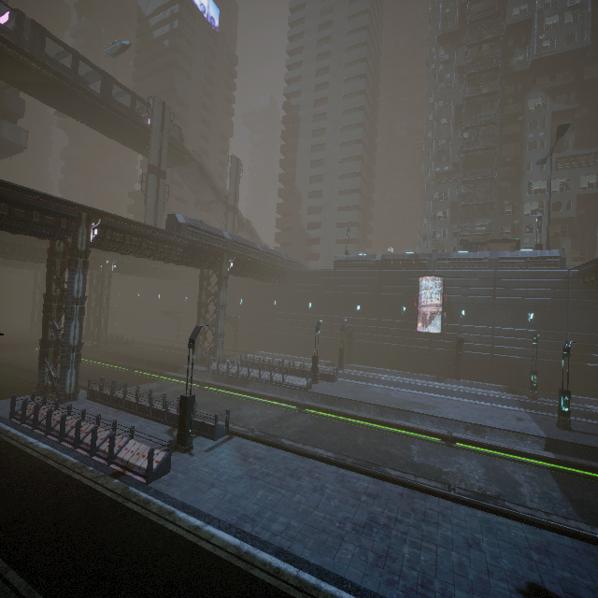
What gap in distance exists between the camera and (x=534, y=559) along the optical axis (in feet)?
28.0

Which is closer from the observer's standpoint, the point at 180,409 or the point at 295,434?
the point at 180,409

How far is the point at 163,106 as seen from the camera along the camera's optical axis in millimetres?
35375

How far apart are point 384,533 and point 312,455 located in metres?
5.99

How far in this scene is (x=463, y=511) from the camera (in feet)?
34.3

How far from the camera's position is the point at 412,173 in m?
79.9

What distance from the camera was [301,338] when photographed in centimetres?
4109

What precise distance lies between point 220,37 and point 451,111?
170 ft

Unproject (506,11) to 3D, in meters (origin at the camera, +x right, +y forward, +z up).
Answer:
(29.44, 42.34, 40.69)

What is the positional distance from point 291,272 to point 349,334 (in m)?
12.3

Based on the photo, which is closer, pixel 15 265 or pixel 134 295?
pixel 15 265

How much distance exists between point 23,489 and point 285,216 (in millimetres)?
55510

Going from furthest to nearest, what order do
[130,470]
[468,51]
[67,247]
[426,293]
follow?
[468,51], [426,293], [67,247], [130,470]

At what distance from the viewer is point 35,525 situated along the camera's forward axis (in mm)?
8695

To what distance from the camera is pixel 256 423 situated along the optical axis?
19.9 metres

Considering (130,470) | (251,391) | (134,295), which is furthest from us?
(134,295)

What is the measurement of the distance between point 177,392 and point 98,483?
592 inches

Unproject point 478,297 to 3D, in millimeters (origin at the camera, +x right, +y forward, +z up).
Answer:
(19306, 32094, 150)

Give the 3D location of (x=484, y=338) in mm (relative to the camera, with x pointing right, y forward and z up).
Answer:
(19646, 31672, -4206)

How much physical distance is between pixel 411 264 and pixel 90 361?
39.3 metres

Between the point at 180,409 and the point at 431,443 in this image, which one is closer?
the point at 180,409

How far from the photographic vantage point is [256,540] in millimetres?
8625

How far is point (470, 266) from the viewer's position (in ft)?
108
